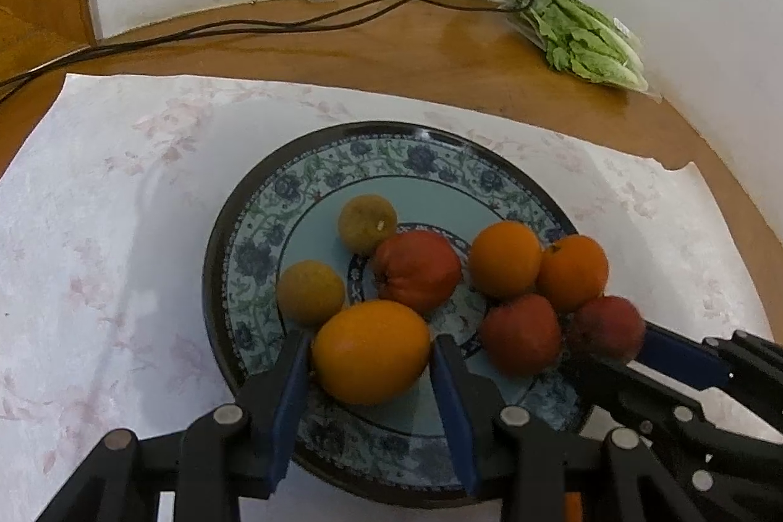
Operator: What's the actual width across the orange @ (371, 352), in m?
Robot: 0.04 m
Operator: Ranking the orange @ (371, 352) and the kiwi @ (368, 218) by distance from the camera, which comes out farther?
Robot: the kiwi
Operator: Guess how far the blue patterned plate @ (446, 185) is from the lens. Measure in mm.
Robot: 193 mm
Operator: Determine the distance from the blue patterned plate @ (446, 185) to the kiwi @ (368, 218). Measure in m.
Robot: 0.06 m
